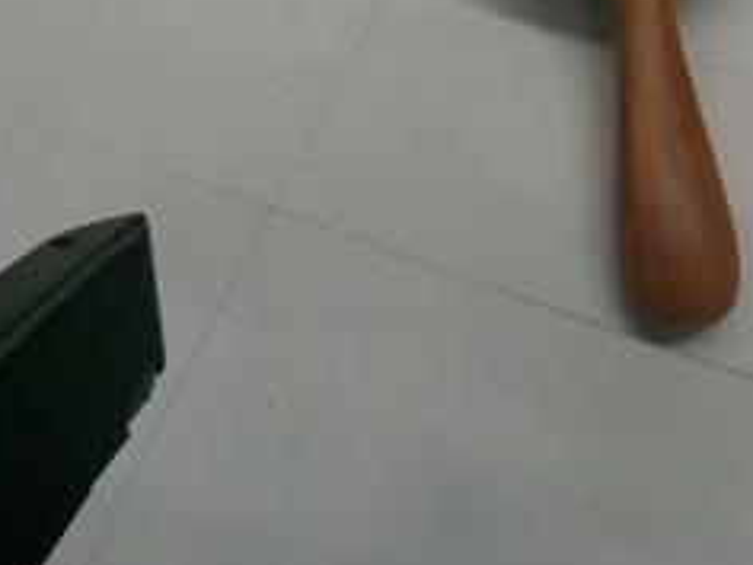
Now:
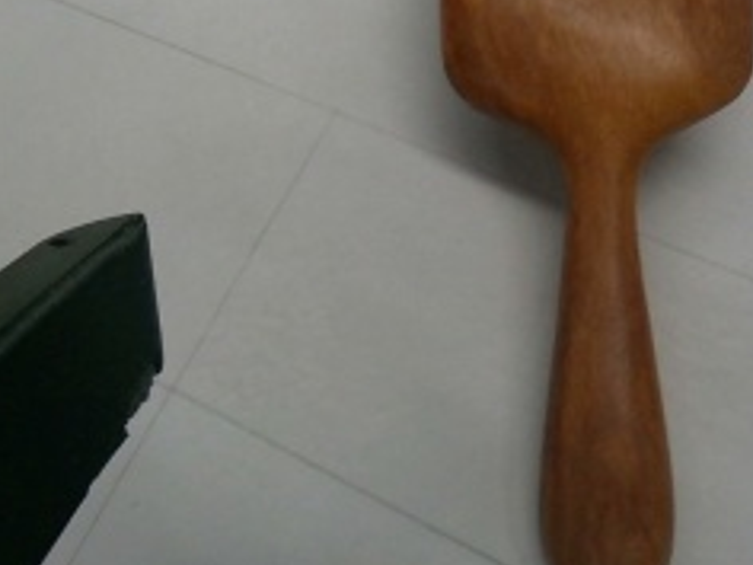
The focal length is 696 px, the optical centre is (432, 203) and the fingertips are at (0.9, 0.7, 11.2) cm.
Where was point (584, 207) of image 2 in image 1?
[630, 11]
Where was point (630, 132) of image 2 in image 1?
out of view
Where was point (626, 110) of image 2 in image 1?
out of view
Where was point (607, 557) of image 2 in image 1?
[688, 282]
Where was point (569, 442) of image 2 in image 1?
[639, 191]
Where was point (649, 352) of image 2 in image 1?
[698, 118]
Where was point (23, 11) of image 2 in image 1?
out of view
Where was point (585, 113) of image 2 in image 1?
out of view
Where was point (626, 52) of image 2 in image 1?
out of view
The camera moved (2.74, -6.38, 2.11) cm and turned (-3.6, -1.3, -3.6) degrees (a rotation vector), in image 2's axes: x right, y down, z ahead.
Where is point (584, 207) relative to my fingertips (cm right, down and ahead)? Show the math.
In image 1: (630, 11)
Lens distortion: small
Corrected for the turn = (630, 11) rotated by (3.6, 1.3, 3.6) degrees = (665, -25)
Shift in y = -25 - 207 = -232 px
Pixels from centre = -25 - 203 = -228 px
Depth = (focal length * move down - pixels from centre * move ahead) / shift = (696 * (-6.38) - (-228) * 2.11) / (-232) = (-4440.48 - (-481.08)) / (-232) = -3959.4 / (-232) = 17.1 cm
Right of the camera = (x - centre x) * depth / focal length = (584 - 432) * 17.1 / 696 = 3.7 cm
Down from the camera = (y - centre y) * depth / focal length = (207 - 203) * 17.1 / 696 = 0.1 cm
Offset = (right, down, depth) - fingertips = (3.7, 0.1, 17.1) - (0.9, 0.7, 11.2) = (2.8, -0.6, 5.9) cm
Between the fingers? no
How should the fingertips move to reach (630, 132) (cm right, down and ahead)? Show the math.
In image 1: out of view, so can't triangulate
Depth by eye: about 17.0 cm
Right of the camera = (x - centre x) * depth / focal length = (630 - 432) * 17.0 / 696 = 4.8 cm
Down from the camera = (y - centre y) * depth / focal length = (132 - 203) * 17.0 / 696 = -1.7 cm
Offset = (right, down, depth) - fingertips = (4.8, -1.7, 17.0) - (0.9, 0.7, 11.2) = (3.9, -2.4, 5.8) cm
Between the fingers? no
